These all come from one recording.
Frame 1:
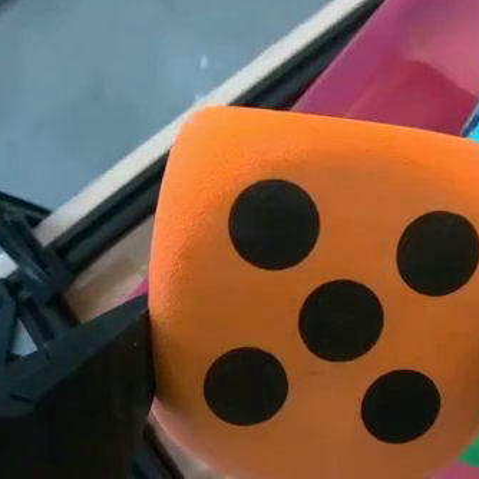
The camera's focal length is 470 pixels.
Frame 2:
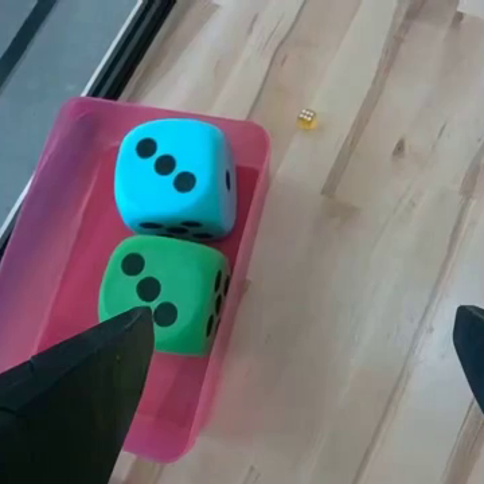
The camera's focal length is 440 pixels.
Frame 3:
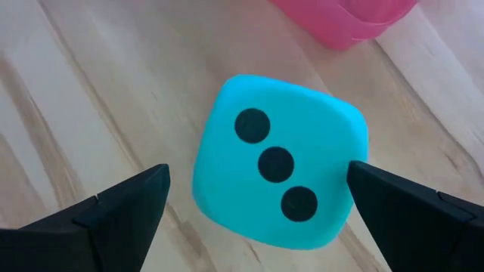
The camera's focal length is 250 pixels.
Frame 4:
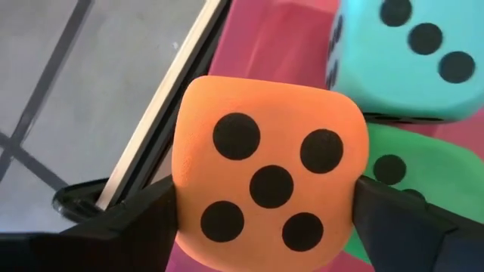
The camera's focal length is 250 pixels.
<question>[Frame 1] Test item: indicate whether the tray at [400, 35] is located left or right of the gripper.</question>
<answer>right</answer>
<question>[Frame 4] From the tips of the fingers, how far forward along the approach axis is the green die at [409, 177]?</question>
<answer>19 millimeters</answer>
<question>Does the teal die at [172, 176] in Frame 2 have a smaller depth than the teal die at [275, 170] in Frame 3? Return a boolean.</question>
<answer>false</answer>
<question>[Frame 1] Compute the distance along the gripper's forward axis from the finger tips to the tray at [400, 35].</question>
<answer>209 millimeters</answer>
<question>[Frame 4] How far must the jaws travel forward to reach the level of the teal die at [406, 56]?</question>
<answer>42 millimeters</answer>
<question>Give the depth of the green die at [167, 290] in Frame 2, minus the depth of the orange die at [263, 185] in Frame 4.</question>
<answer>206 millimeters</answer>
